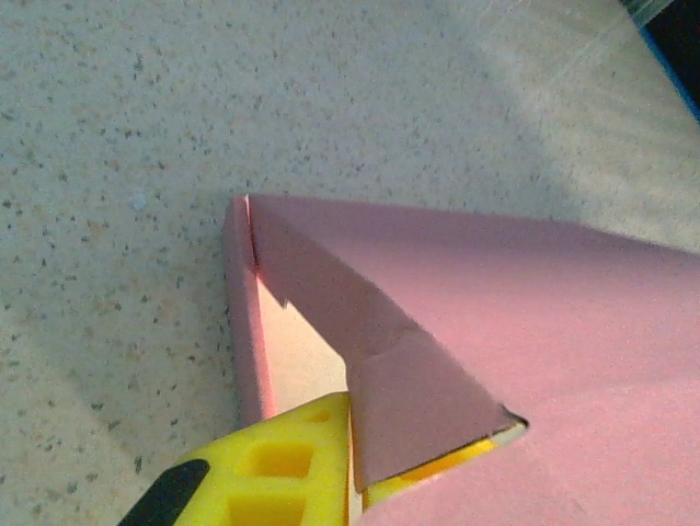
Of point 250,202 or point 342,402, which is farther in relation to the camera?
point 250,202

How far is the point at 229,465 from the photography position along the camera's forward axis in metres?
0.062

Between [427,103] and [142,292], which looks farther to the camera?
[427,103]

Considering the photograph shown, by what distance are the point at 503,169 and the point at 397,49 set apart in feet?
0.362

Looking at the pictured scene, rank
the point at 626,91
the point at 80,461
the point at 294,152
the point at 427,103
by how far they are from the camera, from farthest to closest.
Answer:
1. the point at 626,91
2. the point at 427,103
3. the point at 294,152
4. the point at 80,461

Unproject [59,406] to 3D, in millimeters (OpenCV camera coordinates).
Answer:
(-87, 43, 126)

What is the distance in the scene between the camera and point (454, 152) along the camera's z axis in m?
0.272

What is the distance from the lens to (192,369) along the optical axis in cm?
14.7

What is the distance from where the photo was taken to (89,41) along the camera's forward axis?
0.185 metres

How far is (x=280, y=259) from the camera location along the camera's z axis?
134 millimetres

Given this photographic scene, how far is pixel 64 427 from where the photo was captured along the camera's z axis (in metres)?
0.125

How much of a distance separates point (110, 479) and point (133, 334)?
0.044 m

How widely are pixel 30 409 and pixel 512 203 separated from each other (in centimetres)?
26.5

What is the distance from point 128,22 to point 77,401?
0.173 m

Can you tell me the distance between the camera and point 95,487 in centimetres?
12.2

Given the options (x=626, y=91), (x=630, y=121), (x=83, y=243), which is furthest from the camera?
(x=626, y=91)

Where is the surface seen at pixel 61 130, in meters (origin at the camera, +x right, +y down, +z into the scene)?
(-0.111, -0.051, 0.163)

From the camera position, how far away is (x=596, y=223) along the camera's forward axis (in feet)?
1.033

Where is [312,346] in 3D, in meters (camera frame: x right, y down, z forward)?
(-0.015, 0.033, 0.170)

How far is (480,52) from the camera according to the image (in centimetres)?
35.0

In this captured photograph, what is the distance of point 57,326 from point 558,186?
315 mm

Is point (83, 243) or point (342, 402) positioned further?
point (83, 243)

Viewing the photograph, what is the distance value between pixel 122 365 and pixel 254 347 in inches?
1.68
